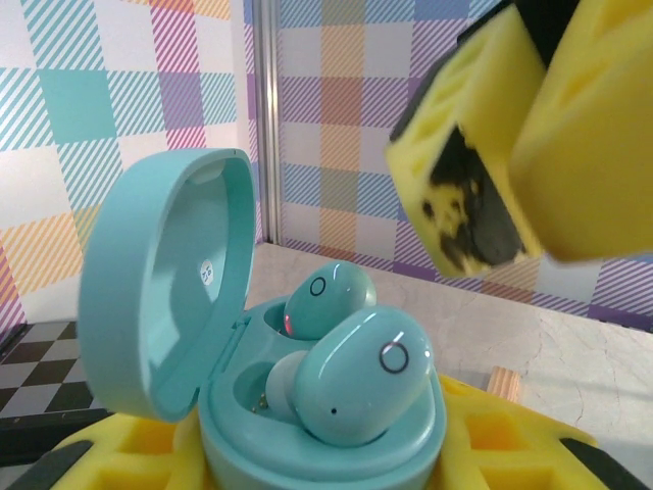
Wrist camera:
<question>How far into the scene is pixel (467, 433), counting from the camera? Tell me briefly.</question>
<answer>Maybe 2.9 inches.</answer>
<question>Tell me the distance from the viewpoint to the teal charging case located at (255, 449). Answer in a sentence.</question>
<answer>I'd estimate 2.5 inches.</answer>
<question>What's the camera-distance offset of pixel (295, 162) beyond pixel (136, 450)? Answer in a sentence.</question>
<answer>Depth difference is 31.5 inches.</answer>
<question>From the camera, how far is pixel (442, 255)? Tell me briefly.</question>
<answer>Depth: 2.4 inches.</answer>
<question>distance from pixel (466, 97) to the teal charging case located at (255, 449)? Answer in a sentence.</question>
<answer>It comes to 2.8 inches.</answer>
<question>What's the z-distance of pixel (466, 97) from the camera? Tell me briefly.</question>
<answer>Estimated at 2.8 inches.</answer>
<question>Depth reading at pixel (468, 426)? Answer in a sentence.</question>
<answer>That's 3.0 inches.</answer>
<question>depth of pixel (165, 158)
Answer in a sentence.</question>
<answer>It's roughly 2.9 inches from the lens.</answer>
